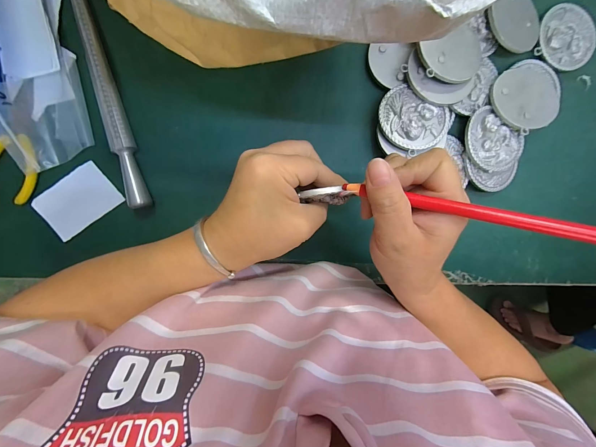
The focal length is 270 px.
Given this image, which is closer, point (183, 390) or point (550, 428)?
point (183, 390)

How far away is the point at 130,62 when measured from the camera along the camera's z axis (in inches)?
11.05

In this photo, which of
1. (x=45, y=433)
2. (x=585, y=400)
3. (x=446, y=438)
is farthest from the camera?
(x=585, y=400)

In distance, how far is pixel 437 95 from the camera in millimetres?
297

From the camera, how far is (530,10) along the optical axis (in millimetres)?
321

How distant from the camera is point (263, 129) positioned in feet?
1.01

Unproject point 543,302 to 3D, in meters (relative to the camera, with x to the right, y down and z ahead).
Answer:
(0.869, 0.277, 0.987)

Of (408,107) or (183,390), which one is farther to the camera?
(408,107)

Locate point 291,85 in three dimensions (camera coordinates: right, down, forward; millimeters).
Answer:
(-8, -148, 295)

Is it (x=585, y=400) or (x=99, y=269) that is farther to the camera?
(x=585, y=400)

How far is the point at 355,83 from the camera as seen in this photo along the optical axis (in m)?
0.31

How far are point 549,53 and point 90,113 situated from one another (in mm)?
519

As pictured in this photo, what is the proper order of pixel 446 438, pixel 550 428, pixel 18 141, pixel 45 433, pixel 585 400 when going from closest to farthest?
pixel 45 433 < pixel 446 438 < pixel 550 428 < pixel 18 141 < pixel 585 400

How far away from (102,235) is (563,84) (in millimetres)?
563

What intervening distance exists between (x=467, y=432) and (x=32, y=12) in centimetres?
47.3

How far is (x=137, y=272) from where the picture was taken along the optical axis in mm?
200

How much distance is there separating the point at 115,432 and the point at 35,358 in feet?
0.25

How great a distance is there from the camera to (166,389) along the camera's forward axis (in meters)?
0.14

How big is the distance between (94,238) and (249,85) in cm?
23.5

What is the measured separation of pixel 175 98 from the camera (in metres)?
0.29

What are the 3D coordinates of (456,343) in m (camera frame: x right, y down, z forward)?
(0.136, 0.103, 0.238)

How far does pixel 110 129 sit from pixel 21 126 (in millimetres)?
92

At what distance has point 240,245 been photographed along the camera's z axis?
186mm
